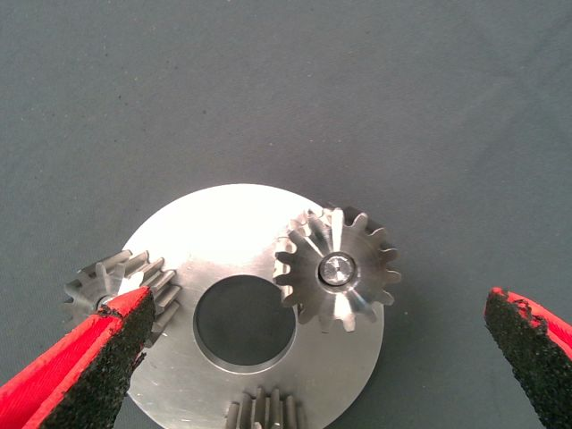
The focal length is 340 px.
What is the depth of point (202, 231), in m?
0.16
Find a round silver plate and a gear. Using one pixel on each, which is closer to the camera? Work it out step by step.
Round silver plate: pixel (215, 234), depth ≈ 16.3 cm
Gear: pixel (332, 272), depth ≈ 13.3 cm
Compare the depths: 13.3 < 16.3
Closer: gear
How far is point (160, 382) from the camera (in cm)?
16.8
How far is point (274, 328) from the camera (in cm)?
17.5
